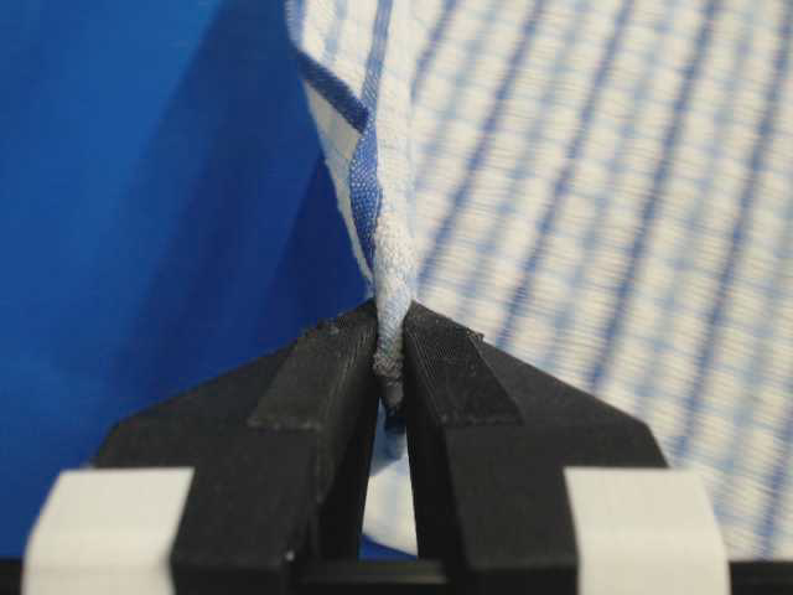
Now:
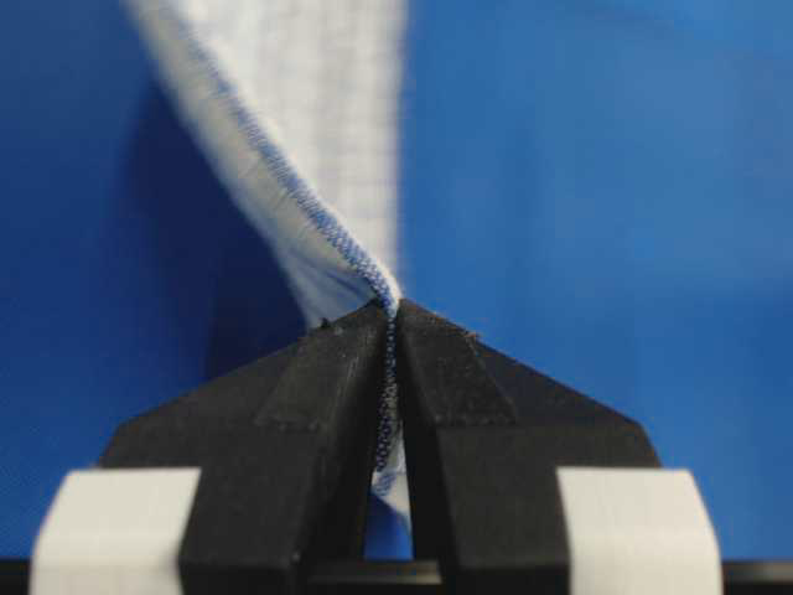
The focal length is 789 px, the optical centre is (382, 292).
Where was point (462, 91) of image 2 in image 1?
out of view
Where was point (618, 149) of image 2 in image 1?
out of view
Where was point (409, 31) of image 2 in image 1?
out of view
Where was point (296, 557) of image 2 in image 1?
on the gripper
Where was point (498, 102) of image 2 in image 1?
out of view
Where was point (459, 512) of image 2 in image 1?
on the gripper
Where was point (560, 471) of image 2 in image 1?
on the gripper
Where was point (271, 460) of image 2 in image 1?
on the gripper
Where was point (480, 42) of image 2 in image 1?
out of view
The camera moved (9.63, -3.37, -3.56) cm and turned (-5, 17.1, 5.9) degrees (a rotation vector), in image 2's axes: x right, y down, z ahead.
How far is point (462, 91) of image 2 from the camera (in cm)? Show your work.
Same point in image 1: out of view, so can't triangulate
Depth ~ 33.5 cm
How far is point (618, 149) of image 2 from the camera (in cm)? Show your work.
Same point in image 1: out of view, so can't triangulate
Depth ~ 35.2 cm
